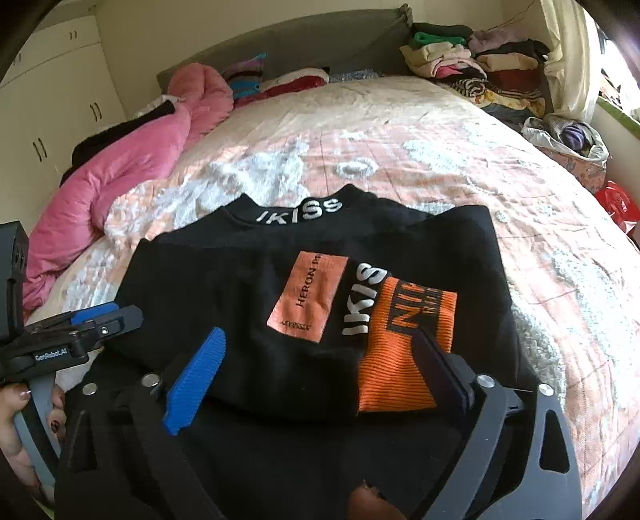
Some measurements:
Tell me which of the orange cuff near column 404, row 360 and the bed near column 400, row 132 is more distant from the lens.
(a) the orange cuff
(b) the bed

b

Tell me which of pixel column 335, row 260 and pixel column 299, row 58 is more distant from the lens.
(a) pixel column 335, row 260
(b) pixel column 299, row 58

b

Tell me which of pixel column 409, row 101 and pixel column 369, row 71 is more distant from the lens.
(a) pixel column 369, row 71
(b) pixel column 409, row 101

a

Tell me which of pixel column 469, row 371 and pixel column 233, row 379 is more distant from the lens.
(a) pixel column 469, row 371
(b) pixel column 233, row 379

b

Next, the distance between pixel column 369, row 71 and the orange cuff near column 404, row 360.
(a) 0.856 m
(b) 1.806 m

b

Estimate the camera's range to pixel column 443, row 139.
(a) 0.634 m
(b) 0.369 m

b

Now find how far the bed near column 400, row 132 is from pixel column 443, row 139.
(a) 0.261 m
(b) 0.439 m
(c) 0.155 m
(d) 0.092 m

d

How much distance lies between pixel column 409, row 101 and pixel column 469, row 371, point to point?
(a) 0.842 m
(b) 1.385 m

a

